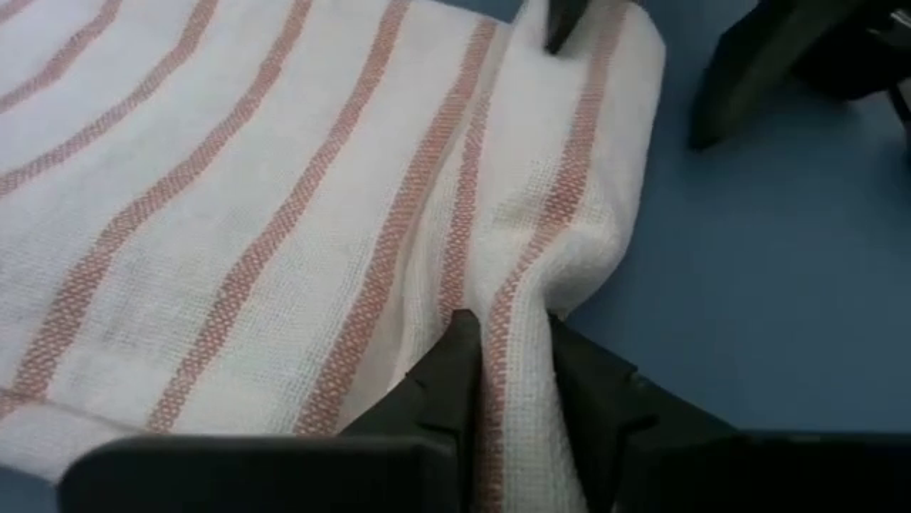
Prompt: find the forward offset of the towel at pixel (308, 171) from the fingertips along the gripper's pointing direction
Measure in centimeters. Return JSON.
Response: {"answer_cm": 3.9}

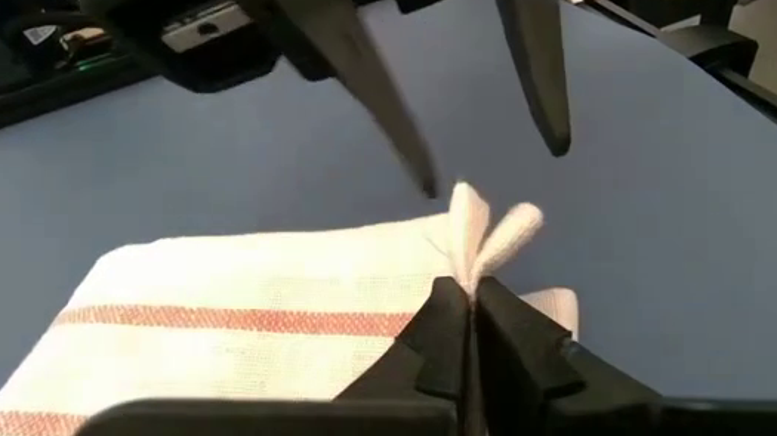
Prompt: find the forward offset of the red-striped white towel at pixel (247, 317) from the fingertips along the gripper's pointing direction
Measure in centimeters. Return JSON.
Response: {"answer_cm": 3.8}

